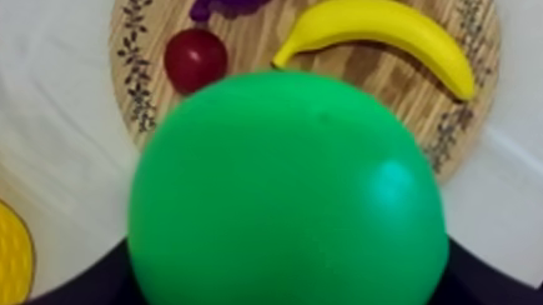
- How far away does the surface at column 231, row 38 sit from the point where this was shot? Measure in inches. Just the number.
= 16.1
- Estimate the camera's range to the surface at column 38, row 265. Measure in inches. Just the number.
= 17.3
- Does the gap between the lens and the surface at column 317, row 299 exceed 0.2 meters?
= No
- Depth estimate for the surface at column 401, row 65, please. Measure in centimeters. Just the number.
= 38.9
